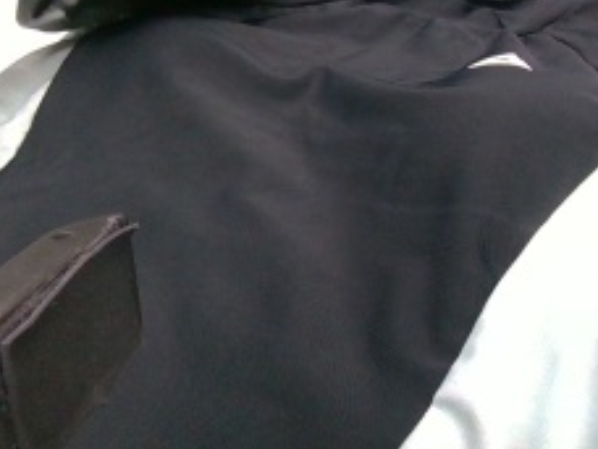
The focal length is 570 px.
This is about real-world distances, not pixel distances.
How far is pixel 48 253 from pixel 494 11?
0.309m

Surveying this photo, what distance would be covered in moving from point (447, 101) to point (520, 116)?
0.085 ft

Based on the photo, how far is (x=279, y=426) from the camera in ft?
0.462

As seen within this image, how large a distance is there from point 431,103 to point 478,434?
0.113m

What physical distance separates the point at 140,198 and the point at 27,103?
0.115 metres

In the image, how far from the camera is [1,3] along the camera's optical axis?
41.0 centimetres

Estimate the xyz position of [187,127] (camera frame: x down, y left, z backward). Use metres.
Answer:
(-0.038, 0.043, -0.230)

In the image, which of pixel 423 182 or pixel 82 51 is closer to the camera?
pixel 423 182

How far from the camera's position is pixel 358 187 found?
0.192 meters

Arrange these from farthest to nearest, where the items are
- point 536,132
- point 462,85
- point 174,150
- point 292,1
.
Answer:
1. point 292,1
2. point 174,150
3. point 462,85
4. point 536,132

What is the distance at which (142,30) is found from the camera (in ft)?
0.868

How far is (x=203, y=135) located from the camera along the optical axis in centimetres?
22.6

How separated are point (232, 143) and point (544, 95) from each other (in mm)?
115

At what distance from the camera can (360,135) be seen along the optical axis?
0.677 feet

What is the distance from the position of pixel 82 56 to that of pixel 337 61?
113 mm

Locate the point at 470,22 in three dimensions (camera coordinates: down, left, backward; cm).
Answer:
(-10.9, -9.3, -29.8)

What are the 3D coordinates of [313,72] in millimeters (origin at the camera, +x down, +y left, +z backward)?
(-64, -7, -240)

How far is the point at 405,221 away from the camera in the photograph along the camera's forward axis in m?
0.173

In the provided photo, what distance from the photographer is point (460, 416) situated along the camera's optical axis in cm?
12.9

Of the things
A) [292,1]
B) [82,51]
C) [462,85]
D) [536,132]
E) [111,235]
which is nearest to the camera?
[111,235]

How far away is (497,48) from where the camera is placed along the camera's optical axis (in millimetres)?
271

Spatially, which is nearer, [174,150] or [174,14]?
[174,150]

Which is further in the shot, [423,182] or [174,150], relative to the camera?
[174,150]
